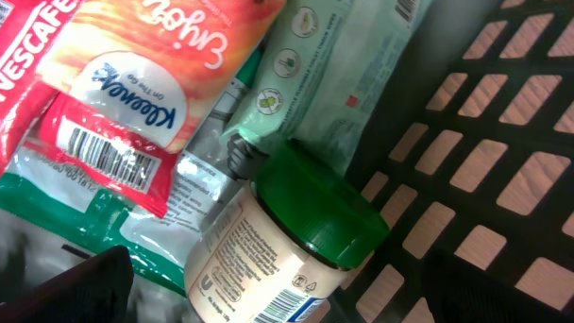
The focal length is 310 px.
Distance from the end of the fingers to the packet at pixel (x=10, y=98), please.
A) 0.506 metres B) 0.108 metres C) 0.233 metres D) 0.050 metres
B
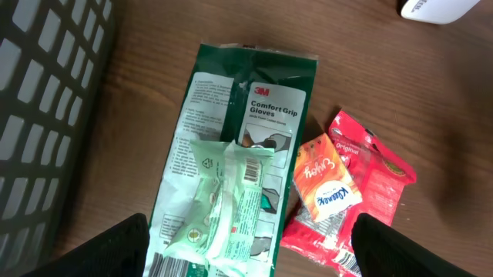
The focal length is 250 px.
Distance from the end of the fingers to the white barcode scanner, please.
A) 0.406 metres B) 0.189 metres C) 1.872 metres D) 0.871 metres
A
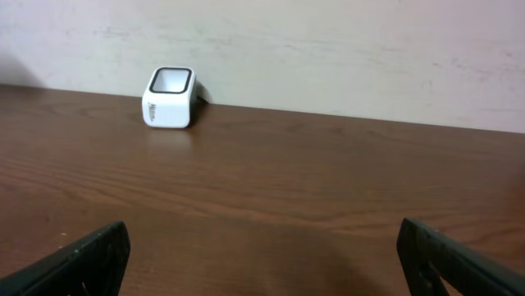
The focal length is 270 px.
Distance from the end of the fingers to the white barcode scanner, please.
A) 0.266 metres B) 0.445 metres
B
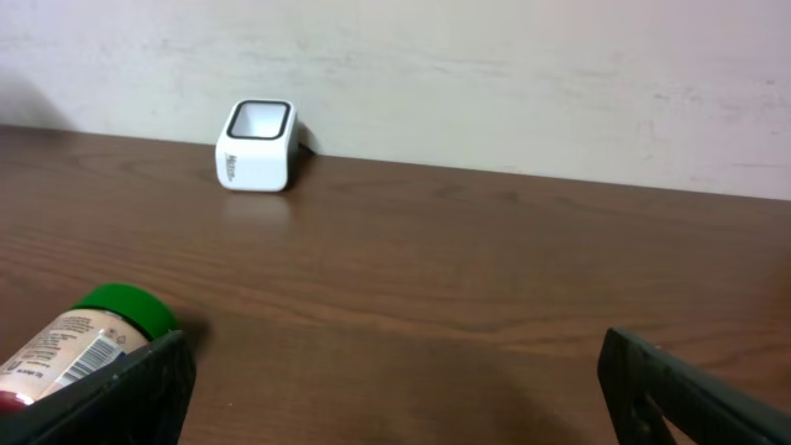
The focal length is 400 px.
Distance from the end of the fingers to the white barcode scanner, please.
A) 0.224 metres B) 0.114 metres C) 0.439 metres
C
